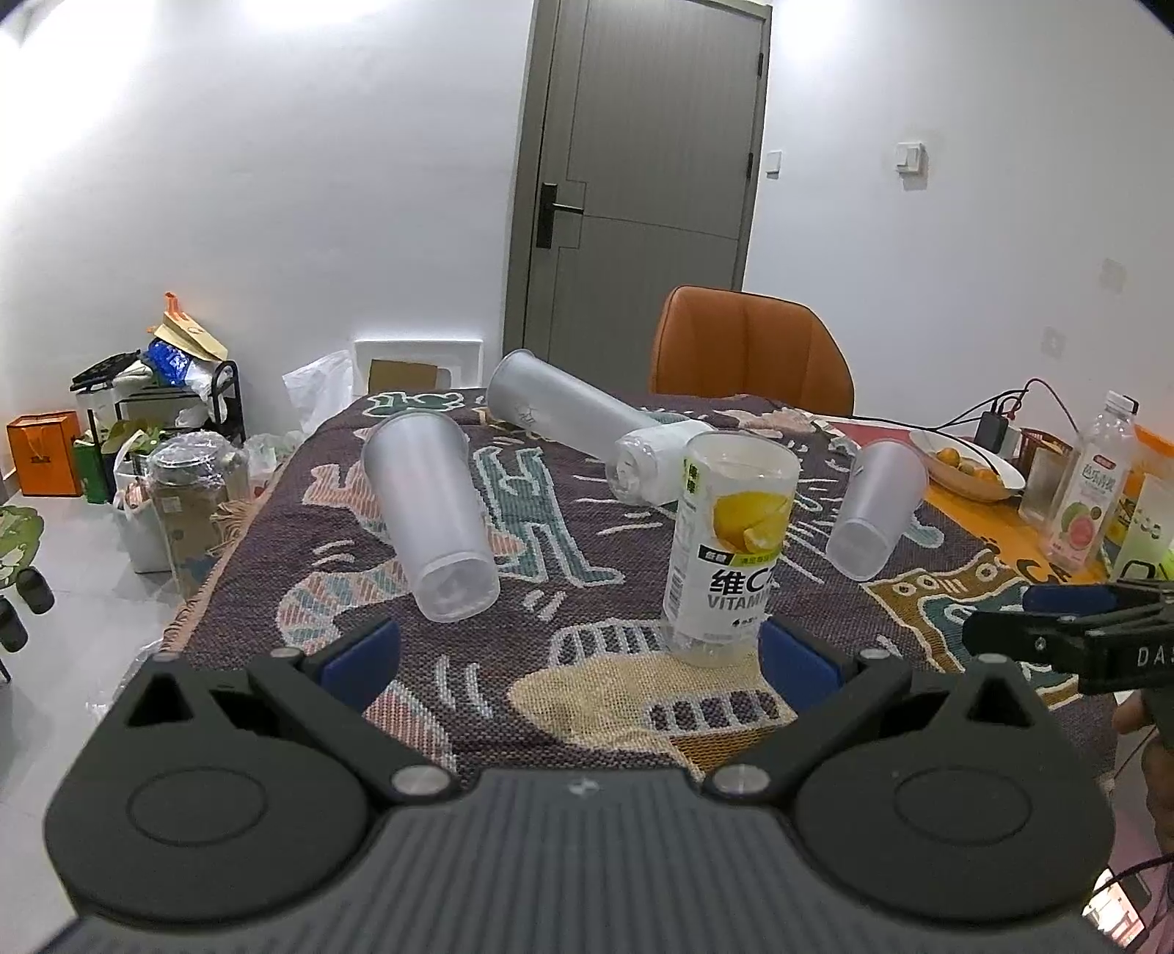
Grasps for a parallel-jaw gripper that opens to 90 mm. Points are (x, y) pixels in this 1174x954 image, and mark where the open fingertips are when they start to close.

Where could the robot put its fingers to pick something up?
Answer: [[363, 514], [489, 506]]

